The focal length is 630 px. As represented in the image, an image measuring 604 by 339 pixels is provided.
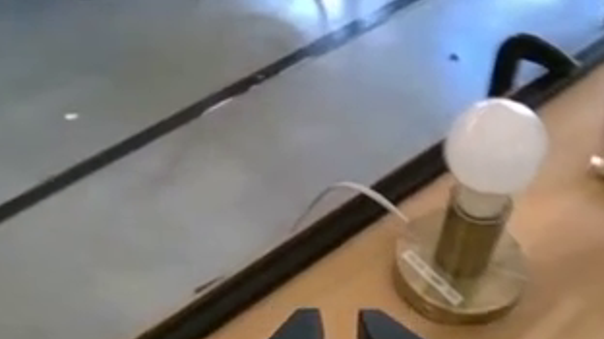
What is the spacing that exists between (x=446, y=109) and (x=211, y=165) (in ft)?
2.574

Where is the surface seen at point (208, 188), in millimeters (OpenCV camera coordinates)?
(-273, 58, 1810)

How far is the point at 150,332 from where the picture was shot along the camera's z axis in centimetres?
42.2

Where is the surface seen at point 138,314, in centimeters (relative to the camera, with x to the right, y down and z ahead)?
(-39.7, 35.2, 147.8)

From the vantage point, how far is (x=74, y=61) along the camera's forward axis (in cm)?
236.7

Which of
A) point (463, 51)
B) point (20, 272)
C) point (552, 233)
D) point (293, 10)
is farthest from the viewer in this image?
point (293, 10)

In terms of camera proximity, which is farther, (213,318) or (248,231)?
(248,231)

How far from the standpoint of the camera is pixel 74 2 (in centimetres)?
271.3

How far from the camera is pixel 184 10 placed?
8.609 feet

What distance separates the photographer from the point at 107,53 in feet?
7.859

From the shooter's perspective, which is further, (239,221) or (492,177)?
(239,221)

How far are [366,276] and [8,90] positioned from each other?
2.109 m

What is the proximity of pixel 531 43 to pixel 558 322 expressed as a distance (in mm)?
318

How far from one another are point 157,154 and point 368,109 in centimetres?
69.7

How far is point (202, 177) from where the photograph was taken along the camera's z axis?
6.087 feet

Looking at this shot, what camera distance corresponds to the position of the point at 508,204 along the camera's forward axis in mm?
407

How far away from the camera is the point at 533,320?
443mm

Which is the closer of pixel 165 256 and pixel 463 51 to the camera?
pixel 165 256

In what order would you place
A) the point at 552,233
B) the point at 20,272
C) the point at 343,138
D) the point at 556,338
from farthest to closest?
the point at 343,138, the point at 20,272, the point at 552,233, the point at 556,338

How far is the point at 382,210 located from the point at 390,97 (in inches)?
65.27

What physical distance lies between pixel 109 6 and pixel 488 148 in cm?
256.7

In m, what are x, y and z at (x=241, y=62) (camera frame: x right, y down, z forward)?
(-0.224, -0.381, 2.313)

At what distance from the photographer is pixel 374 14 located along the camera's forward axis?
255.9 centimetres
